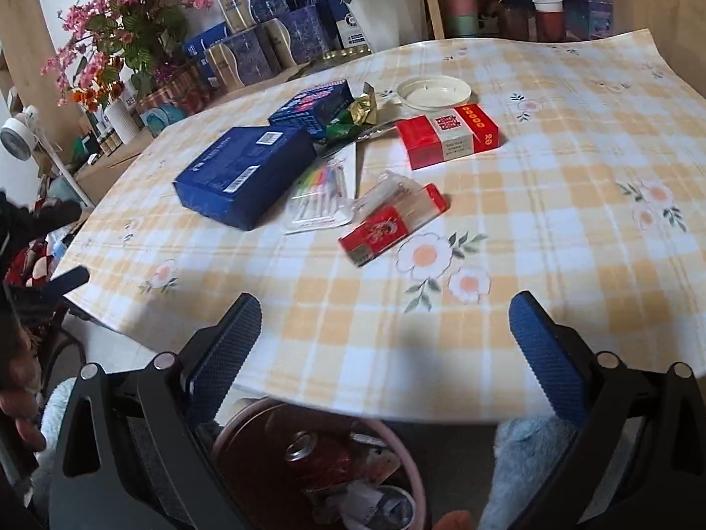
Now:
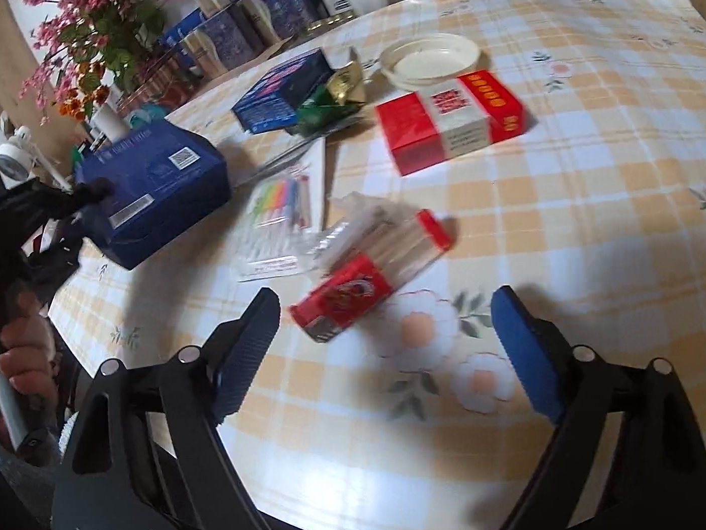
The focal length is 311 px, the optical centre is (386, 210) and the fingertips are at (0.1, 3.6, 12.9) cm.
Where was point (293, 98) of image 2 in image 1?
[322, 117]
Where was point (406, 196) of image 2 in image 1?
[416, 180]
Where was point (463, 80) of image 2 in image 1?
[458, 109]
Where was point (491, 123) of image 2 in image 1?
[475, 139]
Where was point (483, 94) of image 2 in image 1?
[471, 120]
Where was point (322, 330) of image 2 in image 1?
[361, 255]
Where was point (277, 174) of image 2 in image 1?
[315, 165]
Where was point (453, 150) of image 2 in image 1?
[448, 154]
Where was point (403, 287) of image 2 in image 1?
[415, 232]
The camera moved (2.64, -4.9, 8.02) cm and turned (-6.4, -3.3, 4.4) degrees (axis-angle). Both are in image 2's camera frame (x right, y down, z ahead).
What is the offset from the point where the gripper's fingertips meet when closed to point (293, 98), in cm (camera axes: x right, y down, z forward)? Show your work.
Same point in image 1: (322, 117)
Lens distortion: too large to triangulate
Estimated depth ≈ 25.6 cm
Right of the camera ≈ -8.4 cm
Down from the camera ≈ -10.0 cm
From the fingertips = (right, down, depth) - fingertips = (-8.4, -10.0, 25.6) - (0.1, 3.6, 12.9) = (-8.5, -13.6, 12.7) cm
Between the fingers? no
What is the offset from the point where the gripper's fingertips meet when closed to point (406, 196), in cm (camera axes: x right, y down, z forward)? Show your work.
Same point in image 1: (416, 180)
Lens distortion: small
With the camera's turn undone = (416, 180) rotated by (6.4, 3.3, -4.4) degrees = (431, 141)
Parallax in y = 141 - 196 = -55 px
Pixels from centre = 141 - 210 = -69 px
Depth = (focal length · move down - pixels from centre · move ahead) / parallax = (311 · (-4.9) - (-69) · 8.02) / (-55) = (-1523.9 - (-553.38)) / (-55) = -970.52 / (-55) = 17.6 cm
Right of the camera = (x - centre x) · depth / focal length = (406 - 386) · 17.6 / 311 = 1.1 cm
Down from the camera = (y - centre y) · depth / focal length = (196 - 210) · 17.6 / 311 = -0.8 cm
From the fingertips = (right, down, depth) - fingertips = (1.1, -0.8, 17.6) - (0.1, 3.6, 12.9) = (1.0, -4.4, 4.7) cm
Between the fingers? no
